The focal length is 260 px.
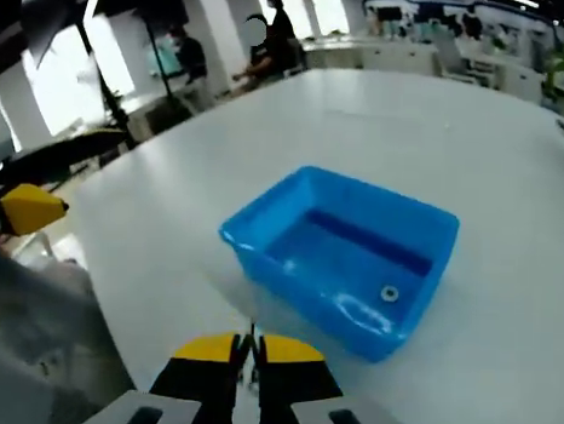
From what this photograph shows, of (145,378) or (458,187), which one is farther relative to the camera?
(458,187)

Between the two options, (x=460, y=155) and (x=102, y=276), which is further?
(x=460, y=155)

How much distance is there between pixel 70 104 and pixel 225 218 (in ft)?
13.998

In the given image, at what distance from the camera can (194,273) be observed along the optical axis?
9.85 inches

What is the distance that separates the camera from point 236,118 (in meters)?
0.674

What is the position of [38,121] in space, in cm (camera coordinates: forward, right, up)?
(237.1, -365.6, 141.2)

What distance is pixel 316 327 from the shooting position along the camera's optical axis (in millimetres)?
184

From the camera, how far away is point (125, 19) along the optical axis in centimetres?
268.2

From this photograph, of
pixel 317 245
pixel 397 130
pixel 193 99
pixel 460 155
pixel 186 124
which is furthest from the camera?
pixel 193 99

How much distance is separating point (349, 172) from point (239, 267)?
20.1 cm

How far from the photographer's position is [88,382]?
0.465ft

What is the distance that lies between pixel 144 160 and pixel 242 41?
11.879 ft

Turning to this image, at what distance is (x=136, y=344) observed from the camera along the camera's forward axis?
0.184m

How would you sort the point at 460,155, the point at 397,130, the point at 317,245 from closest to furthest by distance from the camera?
1. the point at 317,245
2. the point at 460,155
3. the point at 397,130

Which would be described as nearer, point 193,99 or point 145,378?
point 145,378

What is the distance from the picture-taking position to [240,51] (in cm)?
332.9

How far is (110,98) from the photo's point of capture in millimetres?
714

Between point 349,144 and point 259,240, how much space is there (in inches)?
10.19

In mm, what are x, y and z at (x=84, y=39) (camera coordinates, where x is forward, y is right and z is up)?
(543, -675, 627)

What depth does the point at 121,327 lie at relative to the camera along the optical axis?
19.9 centimetres

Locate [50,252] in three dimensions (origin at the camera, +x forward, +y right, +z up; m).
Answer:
(0.808, -1.056, -0.197)

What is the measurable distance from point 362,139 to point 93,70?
798 mm

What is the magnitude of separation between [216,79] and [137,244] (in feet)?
15.371
